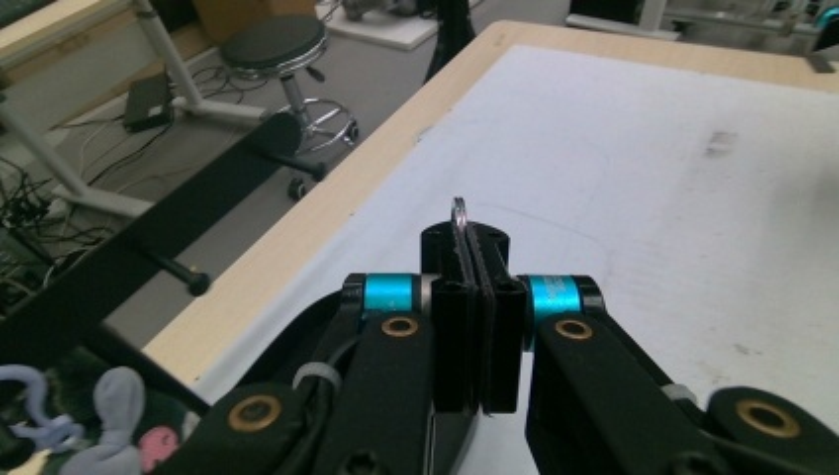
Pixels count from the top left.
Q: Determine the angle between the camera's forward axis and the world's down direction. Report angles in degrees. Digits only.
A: 42
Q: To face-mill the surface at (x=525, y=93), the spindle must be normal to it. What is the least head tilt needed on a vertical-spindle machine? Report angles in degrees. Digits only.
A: 0
